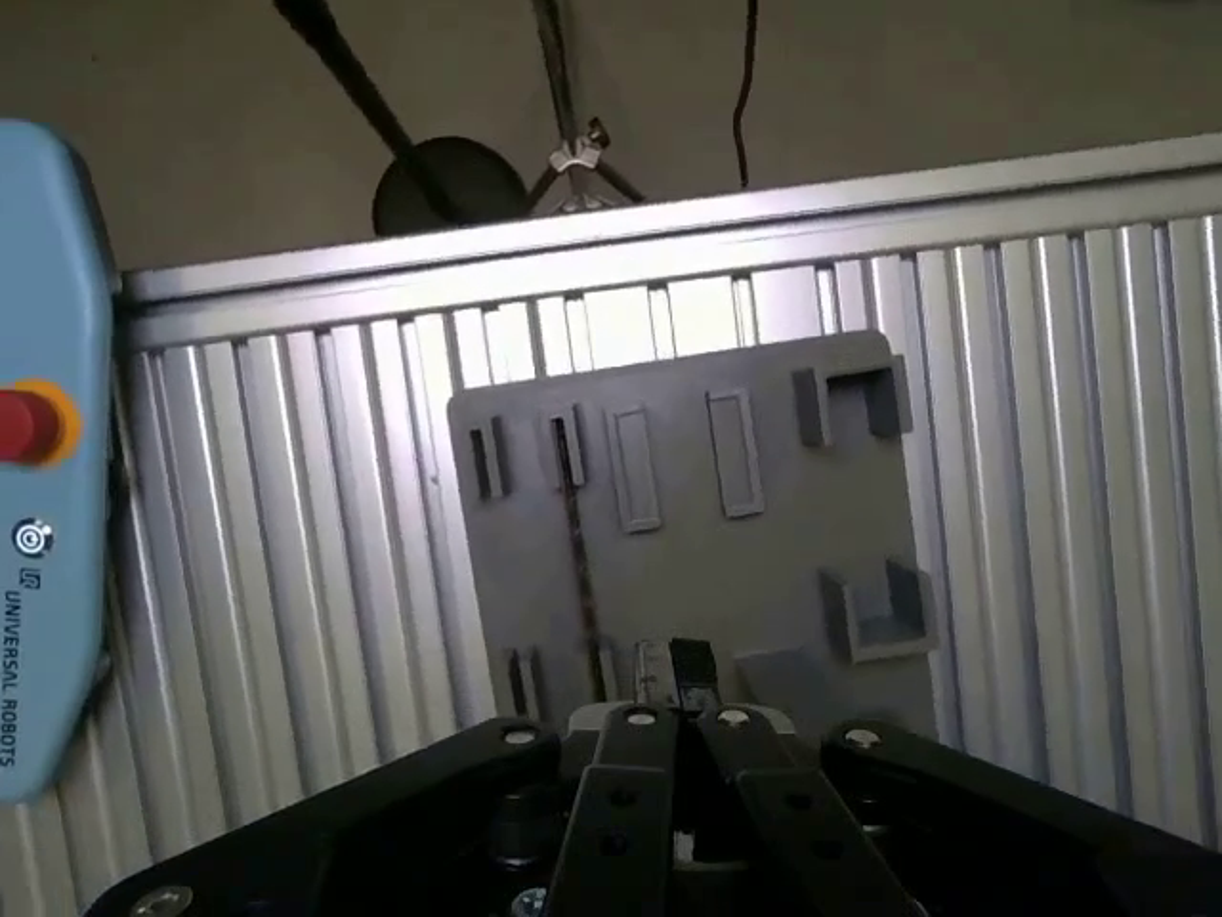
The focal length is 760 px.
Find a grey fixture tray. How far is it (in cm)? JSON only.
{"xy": [739, 472], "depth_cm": 34.4}
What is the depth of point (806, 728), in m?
0.358
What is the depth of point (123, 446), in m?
0.355
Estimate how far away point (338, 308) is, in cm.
35.3
